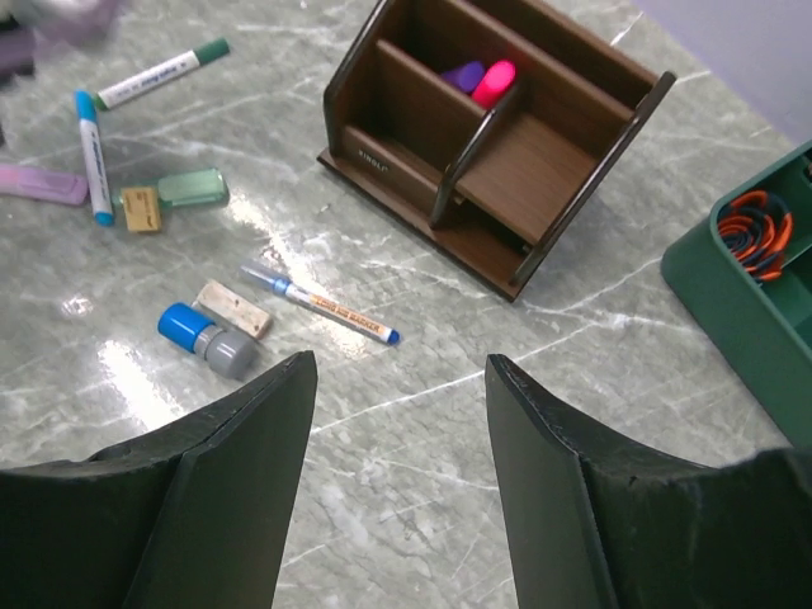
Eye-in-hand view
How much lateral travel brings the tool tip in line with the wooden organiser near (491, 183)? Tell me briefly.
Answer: Probably 5 centimetres right.
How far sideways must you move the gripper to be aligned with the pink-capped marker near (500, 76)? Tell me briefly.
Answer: I'd say 6 centimetres right.
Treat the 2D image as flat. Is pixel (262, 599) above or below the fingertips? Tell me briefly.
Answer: Pixel (262, 599) appears below the fingertips in the 2D image.
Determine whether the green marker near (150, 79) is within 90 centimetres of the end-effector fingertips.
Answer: Yes
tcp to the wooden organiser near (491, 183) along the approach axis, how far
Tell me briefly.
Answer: 19 centimetres more.
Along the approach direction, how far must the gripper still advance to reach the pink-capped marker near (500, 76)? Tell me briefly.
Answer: Roughly 23 centimetres ahead of the tips.
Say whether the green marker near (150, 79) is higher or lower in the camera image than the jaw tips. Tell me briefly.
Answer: In the camera image, the green marker near (150, 79) appears higher than the jaw tips.
